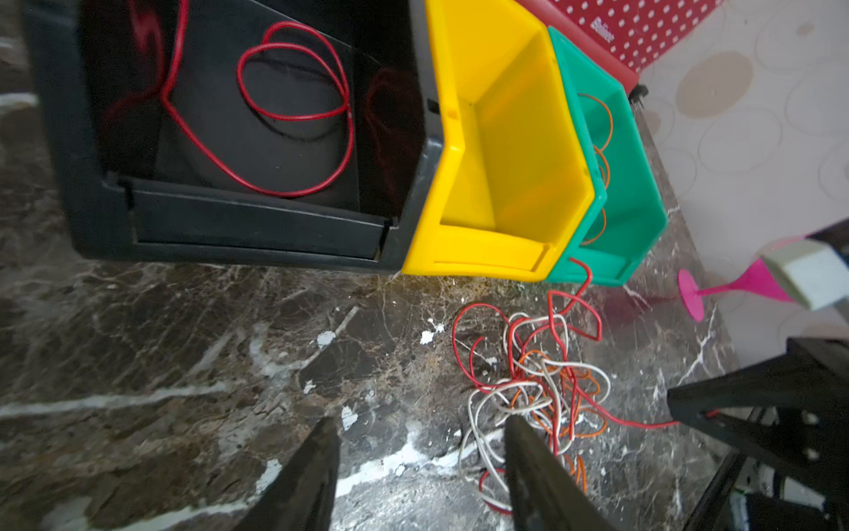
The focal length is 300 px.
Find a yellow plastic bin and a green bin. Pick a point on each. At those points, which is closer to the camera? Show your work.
Yellow plastic bin: pixel (508, 202), depth: about 24.3 cm
Green bin: pixel (635, 211), depth: about 27.1 cm
Depths: 24.3 < 27.1
Closer: yellow plastic bin
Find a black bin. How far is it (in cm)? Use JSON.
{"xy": [151, 203], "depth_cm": 9.9}
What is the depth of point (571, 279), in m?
0.236
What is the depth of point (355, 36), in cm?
21.2
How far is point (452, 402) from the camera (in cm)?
18.7
